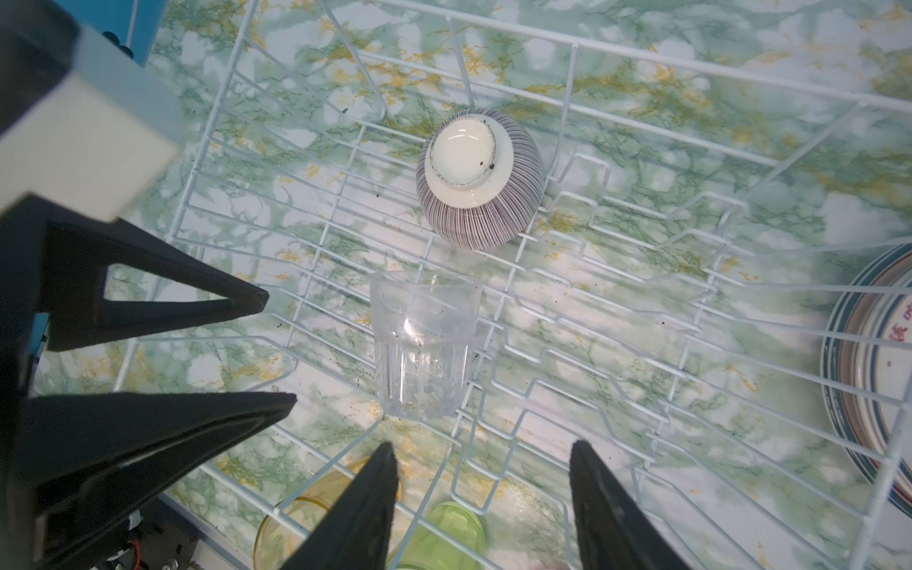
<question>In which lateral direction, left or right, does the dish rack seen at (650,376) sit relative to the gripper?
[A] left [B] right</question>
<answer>[B]</answer>
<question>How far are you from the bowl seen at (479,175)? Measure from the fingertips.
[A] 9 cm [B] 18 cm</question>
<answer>[B]</answer>
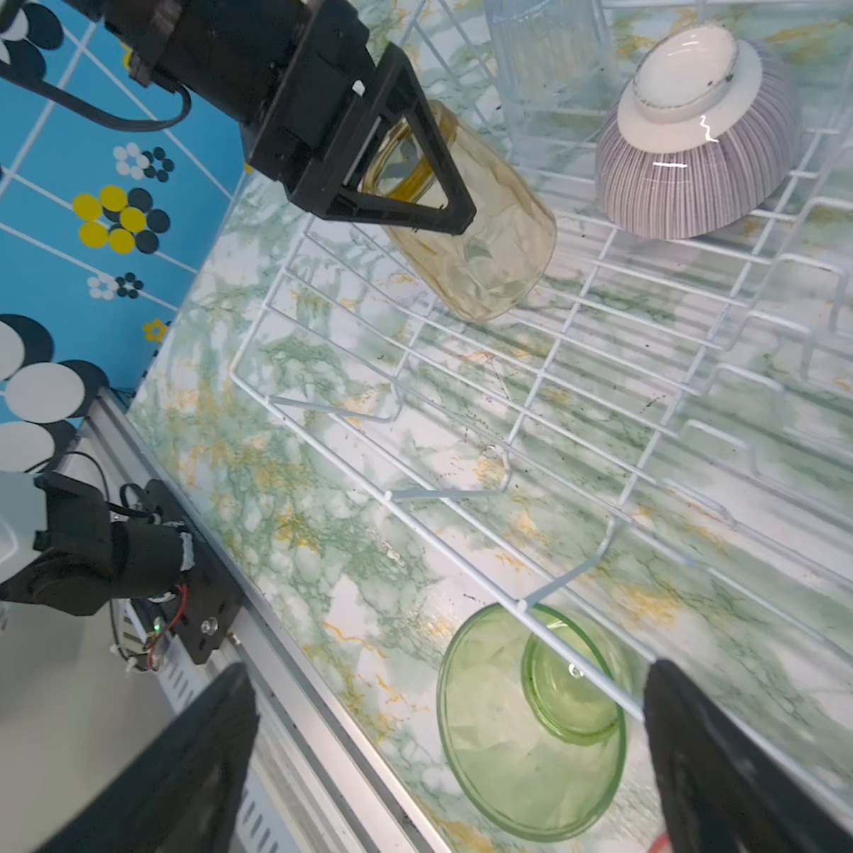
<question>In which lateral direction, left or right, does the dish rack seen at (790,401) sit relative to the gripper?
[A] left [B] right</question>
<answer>[B]</answer>
